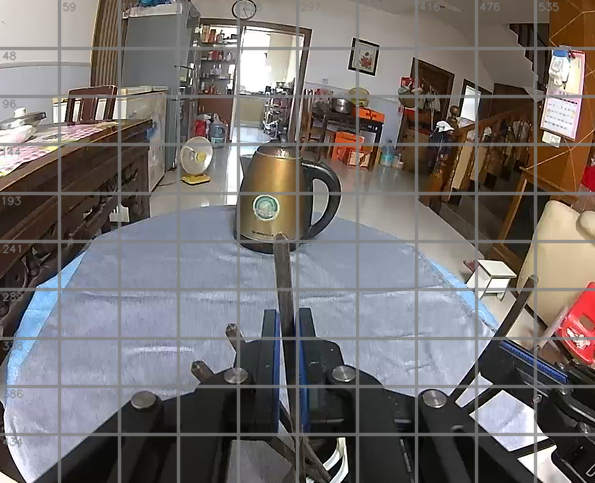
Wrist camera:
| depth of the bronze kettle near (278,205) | 571 millimetres. |
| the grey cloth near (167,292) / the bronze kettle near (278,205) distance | 263 millimetres. |
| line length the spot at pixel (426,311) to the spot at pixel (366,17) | 5041 millimetres. |
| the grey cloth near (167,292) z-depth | 449 millimetres. |
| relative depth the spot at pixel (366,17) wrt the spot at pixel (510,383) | 3609 millimetres. |
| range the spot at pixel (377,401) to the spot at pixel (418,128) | 5549 millimetres. |
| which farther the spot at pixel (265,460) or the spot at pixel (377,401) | The spot at pixel (265,460). |
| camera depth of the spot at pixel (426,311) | 520 millimetres. |
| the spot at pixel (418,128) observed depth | 4731 millimetres. |
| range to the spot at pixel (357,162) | 4261 millimetres. |
